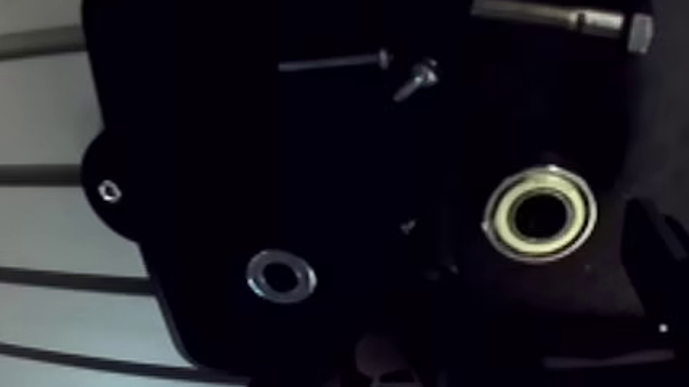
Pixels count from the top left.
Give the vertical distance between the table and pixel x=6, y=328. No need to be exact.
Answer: Its height is 0 centimeters.
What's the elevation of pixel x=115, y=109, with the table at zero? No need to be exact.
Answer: Its height is 2 centimeters.
